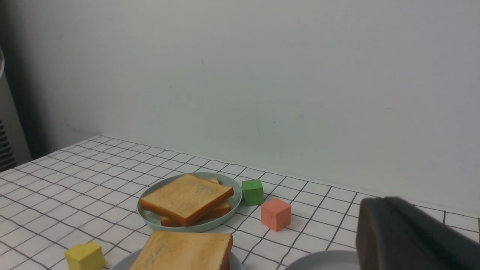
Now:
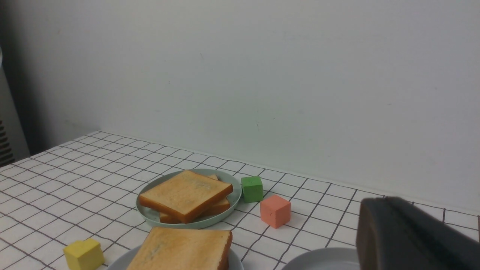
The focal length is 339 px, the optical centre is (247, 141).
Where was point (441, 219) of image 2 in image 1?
[442, 221]
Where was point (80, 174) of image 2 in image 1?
[81, 178]
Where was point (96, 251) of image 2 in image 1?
[98, 254]
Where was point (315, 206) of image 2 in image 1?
[316, 209]
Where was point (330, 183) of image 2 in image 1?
[330, 186]
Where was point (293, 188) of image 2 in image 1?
[294, 191]
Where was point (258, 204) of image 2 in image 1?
[258, 207]
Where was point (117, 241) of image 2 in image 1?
[119, 245]
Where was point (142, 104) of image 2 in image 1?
[143, 108]
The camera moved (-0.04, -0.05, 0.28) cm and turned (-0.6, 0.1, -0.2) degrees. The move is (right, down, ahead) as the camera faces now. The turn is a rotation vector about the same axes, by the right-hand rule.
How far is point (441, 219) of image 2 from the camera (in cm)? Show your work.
In image 1: (442, 221)
Lens distortion: small
Without the rotation = (442, 221) rotated by (0.6, -0.1, 0.2) degrees = (440, 218)
Parallax in x = 440 - 441 = -1 px, too small to triangulate
Depth by eye ≈ 54.4 cm
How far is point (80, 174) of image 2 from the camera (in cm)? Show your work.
In image 1: (81, 178)
Lens distortion: small
Without the rotation = (81, 178) rotated by (0.6, -0.1, 0.2) degrees = (80, 174)
Parallax in x = 80 - 80 = 0 px, too small to triangulate
Depth by eye ≈ 75.6 cm
